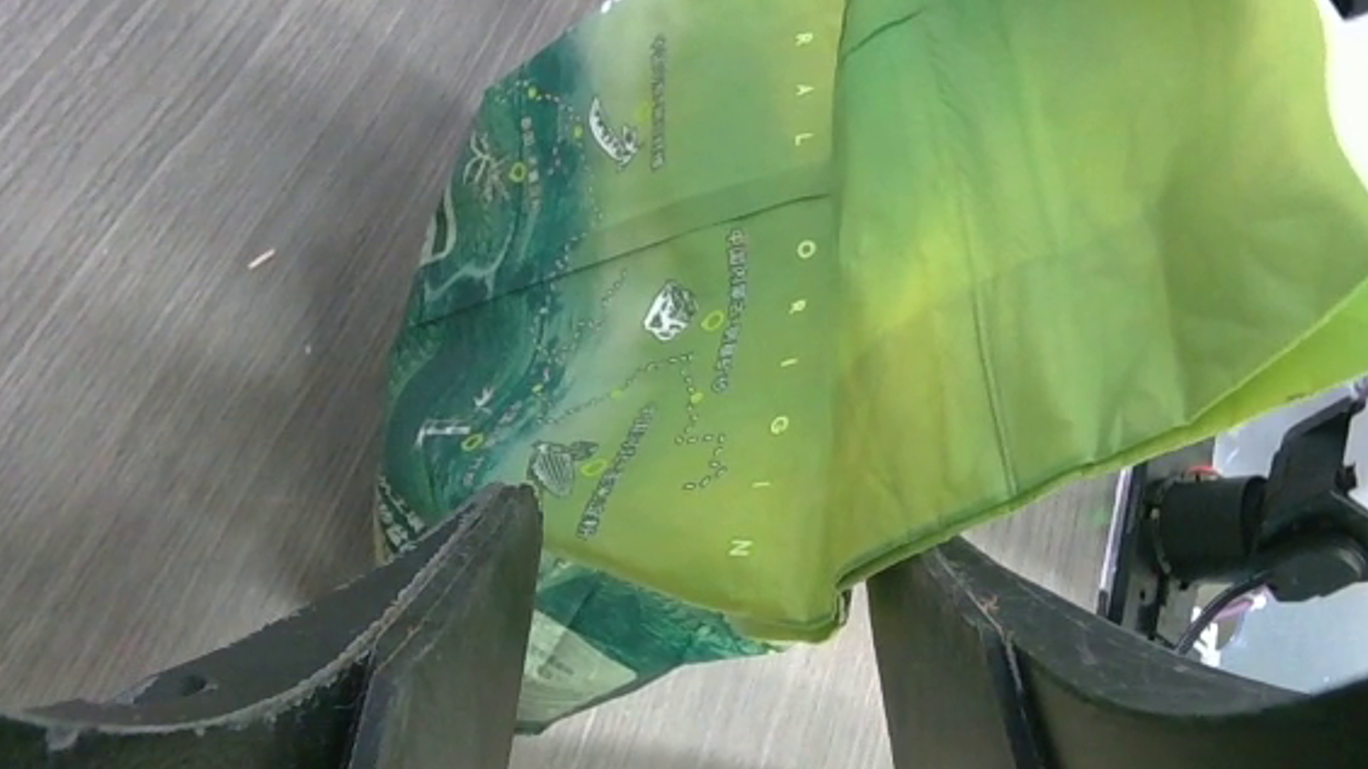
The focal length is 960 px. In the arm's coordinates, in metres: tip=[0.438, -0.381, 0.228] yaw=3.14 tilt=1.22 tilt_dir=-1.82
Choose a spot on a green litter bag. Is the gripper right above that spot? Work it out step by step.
Green litter bag: pixel (973, 180)
Going straight down, the gripper lands at: (651, 521)
Gap right in the picture ~ 0.023 m
Gap up in the picture ~ 0.046 m
Picture right, in the arm's axes = (cos(yaw), sin(yaw)) = (cos(3.14), sin(3.14)) = (-1.000, 0.002)
Picture up, in the arm's axes = (-sin(yaw), cos(yaw)) = (-0.002, -1.000)
Move = gap right * picture right + gap up * picture up = 0.023 * (-1.000, 0.002) + 0.046 * (-0.002, -1.000) = (-0.023, -0.046) m
Goal = tip + move = (0.438, -0.381) + (-0.023, -0.046) = (0.415, -0.427) m
Distance to move = sqrt((-0.023)**2 + (-0.046)**2) = 0.051 m
Lined up (within 0.02 m)? 0.051 >= 0.02, so no
